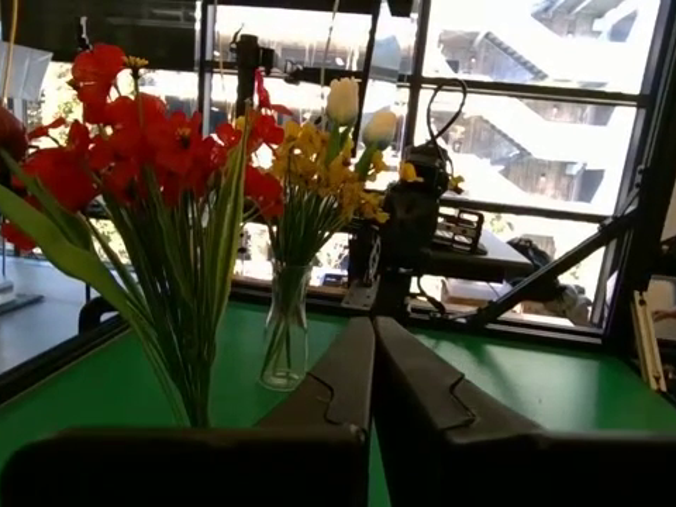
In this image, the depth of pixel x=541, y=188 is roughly 139.8 in.
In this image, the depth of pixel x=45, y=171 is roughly 10.1 in.
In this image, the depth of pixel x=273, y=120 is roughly 13.1 in.
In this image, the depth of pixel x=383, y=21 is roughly 132.8 in.
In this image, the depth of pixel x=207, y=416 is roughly 11.2 in.
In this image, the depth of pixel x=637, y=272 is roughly 28.3 in.
